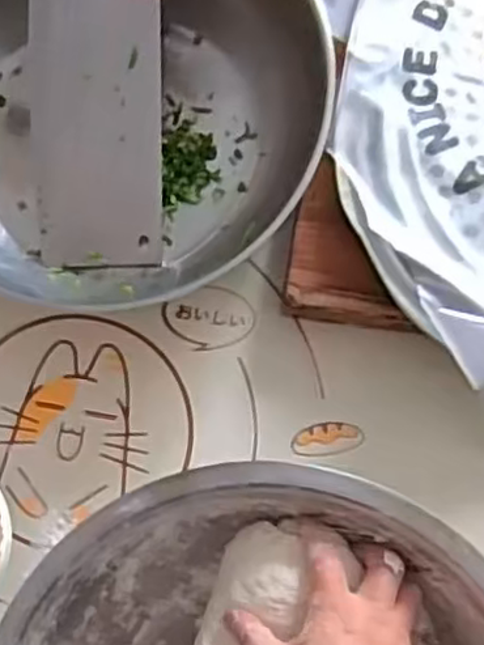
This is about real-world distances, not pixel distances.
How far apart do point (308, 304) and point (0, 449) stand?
0.807ft

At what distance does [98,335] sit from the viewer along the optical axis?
59.4cm

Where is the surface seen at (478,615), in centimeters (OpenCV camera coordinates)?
(14.2, 17.8, 48.5)

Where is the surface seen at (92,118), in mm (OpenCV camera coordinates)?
(-111, -146, 595)

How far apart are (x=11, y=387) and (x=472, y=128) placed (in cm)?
36.8

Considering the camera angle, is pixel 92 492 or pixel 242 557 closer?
pixel 242 557

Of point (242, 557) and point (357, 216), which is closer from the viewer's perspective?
point (242, 557)

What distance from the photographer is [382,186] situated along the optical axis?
0.568 meters

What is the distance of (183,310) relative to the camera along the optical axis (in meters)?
0.603

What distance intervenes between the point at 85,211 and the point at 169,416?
0.166m

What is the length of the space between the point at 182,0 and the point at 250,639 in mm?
480

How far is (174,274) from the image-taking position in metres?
0.606

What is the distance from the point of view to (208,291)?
60.8 cm

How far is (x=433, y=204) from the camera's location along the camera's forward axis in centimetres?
56.6

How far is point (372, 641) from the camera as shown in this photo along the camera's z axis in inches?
17.81

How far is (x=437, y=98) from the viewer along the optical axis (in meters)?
0.585

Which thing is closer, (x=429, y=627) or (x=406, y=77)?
(x=429, y=627)

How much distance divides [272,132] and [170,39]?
0.125 meters

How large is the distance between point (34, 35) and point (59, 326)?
0.676ft

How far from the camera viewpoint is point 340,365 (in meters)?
0.633

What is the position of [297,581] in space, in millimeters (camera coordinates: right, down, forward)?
(34, 161, 487)
